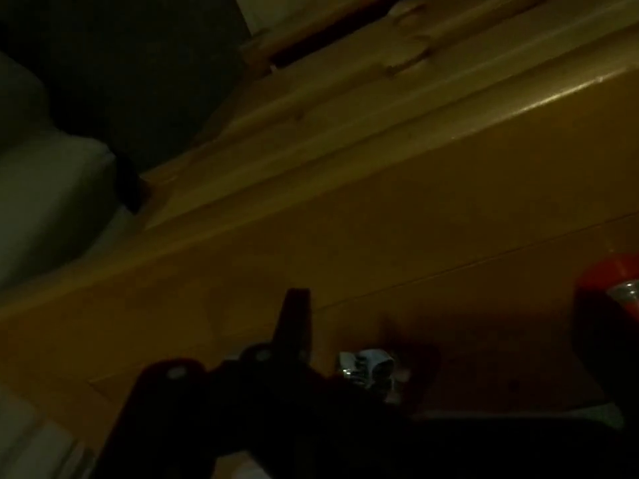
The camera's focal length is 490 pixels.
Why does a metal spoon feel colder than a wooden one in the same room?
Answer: Metal conducts heat away from your hand faster than wood does.
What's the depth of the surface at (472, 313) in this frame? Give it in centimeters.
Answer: 31.5
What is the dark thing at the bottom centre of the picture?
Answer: It is the robot's or hand-held gripper.
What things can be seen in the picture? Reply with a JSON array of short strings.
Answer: ["wooden surface", "shiny crinkled item", "red object", "dark gripper", "pale fabric"]
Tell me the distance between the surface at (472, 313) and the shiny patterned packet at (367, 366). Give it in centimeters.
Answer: 7.7
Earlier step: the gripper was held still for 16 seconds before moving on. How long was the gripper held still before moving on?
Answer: It was held still for 16 seconds.
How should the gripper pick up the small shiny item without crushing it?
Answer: Gently, with a light pinch
